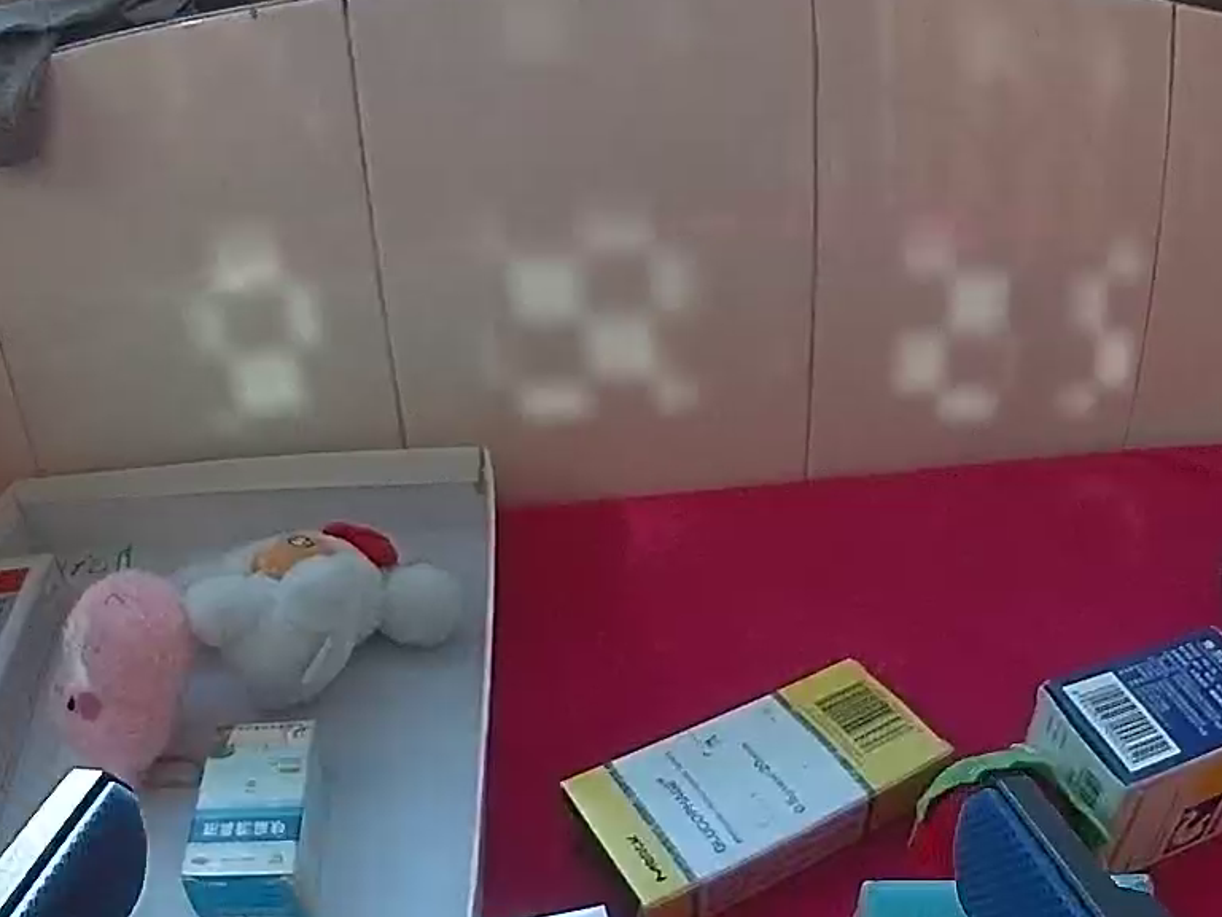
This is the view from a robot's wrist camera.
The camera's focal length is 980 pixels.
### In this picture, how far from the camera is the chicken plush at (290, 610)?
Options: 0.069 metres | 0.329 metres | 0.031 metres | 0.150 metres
0.329 metres

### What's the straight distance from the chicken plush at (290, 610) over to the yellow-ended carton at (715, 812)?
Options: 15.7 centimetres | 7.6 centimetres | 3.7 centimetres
15.7 centimetres

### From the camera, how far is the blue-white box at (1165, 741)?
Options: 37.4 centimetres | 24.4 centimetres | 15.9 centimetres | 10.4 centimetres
24.4 centimetres

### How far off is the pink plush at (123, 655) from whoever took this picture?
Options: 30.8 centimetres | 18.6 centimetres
30.8 centimetres

